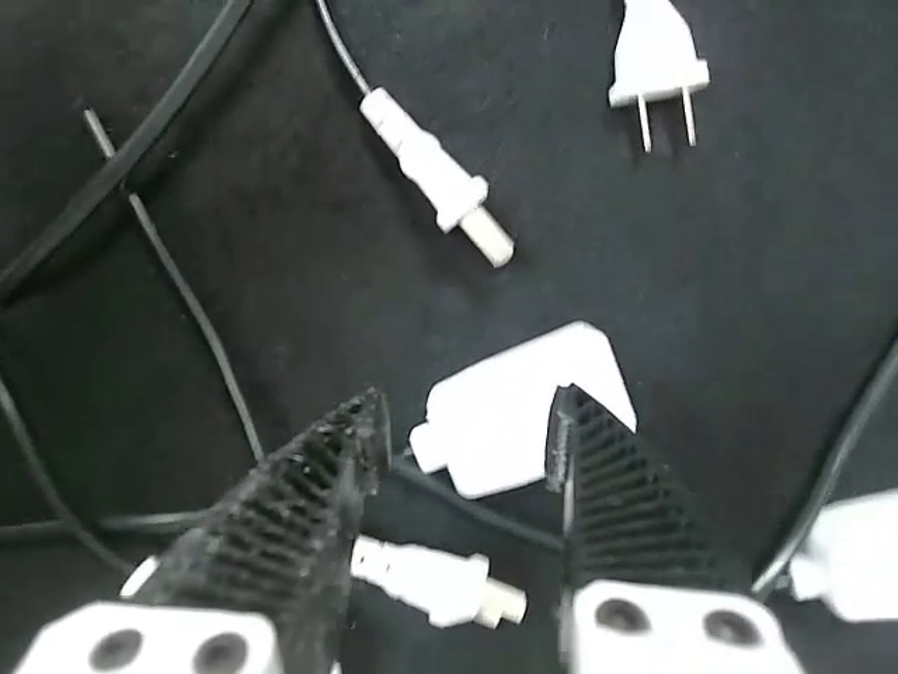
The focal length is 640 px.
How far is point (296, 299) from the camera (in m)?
0.173
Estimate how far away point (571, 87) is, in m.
0.178
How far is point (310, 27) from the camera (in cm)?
16.9
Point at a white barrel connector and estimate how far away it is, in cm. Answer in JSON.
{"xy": [428, 174], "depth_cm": 15.8}
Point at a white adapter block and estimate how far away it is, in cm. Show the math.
Pixel: (519, 410)
Endpoints: (415, 460), (620, 372)
Apparent span = sqrt((620 - 415)^2 + (460 - 372)^2) = 223 px
Actual span ≈ 6.1 cm
Depth = focal length * actual span / apparent span = 640 * 6.1 / 223 = 17.5 cm
